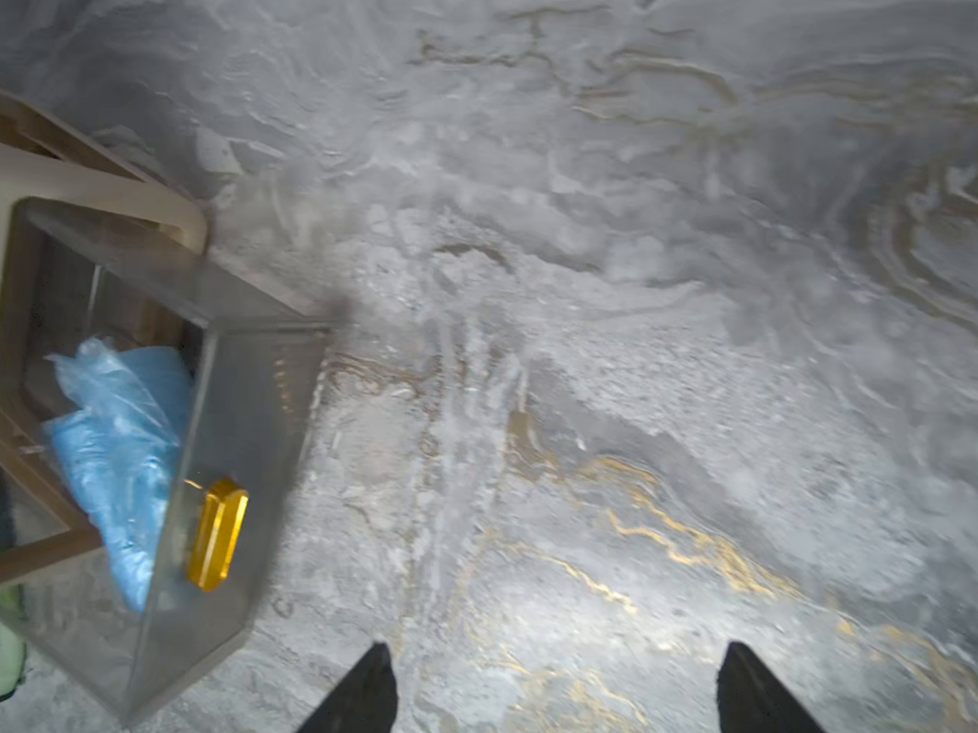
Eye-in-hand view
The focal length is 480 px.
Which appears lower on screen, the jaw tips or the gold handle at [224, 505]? The jaw tips are lower in the shot.
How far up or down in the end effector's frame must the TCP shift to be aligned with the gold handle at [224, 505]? Move 42 mm down.
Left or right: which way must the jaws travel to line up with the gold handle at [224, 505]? Left, I think.
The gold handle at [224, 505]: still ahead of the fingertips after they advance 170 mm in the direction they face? No
